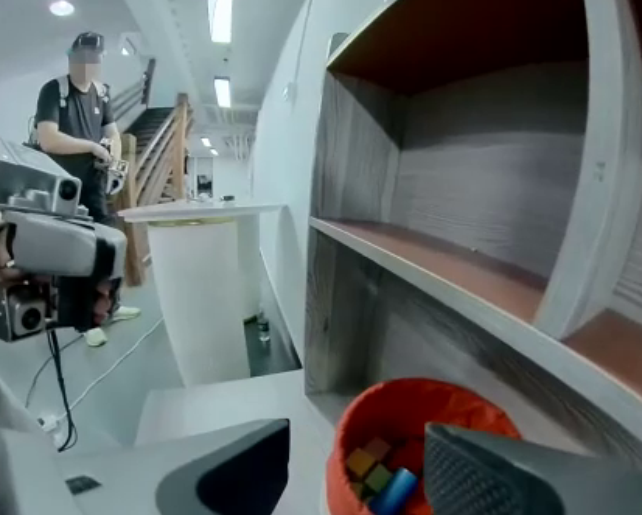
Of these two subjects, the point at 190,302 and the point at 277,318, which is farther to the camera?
the point at 277,318

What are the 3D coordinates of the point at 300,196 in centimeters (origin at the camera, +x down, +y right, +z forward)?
(-23.4, -7.9, 91.9)

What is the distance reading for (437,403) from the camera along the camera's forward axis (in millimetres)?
199

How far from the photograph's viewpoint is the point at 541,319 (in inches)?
2.22

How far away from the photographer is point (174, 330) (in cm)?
72.8

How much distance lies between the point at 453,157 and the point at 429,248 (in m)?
0.139

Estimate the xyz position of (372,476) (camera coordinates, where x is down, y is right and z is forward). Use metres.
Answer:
(0.240, 0.048, 0.184)

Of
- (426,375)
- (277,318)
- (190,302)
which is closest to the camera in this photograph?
(426,375)

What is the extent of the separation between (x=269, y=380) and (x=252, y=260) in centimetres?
94.3

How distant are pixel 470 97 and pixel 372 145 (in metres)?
0.144

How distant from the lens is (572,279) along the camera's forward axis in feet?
0.159

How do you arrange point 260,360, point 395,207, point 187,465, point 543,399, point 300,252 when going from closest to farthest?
point 187,465, point 543,399, point 395,207, point 300,252, point 260,360

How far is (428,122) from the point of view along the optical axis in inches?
10.99

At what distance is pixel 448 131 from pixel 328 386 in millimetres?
468

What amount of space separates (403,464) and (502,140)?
14.23 inches

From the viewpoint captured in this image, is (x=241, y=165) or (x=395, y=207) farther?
(x=241, y=165)

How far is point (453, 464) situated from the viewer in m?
0.050

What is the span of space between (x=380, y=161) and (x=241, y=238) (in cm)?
99.4

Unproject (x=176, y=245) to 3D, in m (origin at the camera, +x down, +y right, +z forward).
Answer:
(-0.046, -0.410, 0.639)

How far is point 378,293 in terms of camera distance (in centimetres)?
38.7

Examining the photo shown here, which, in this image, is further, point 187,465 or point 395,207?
point 395,207

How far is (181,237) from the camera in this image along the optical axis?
0.635m

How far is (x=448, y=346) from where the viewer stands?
23.7cm
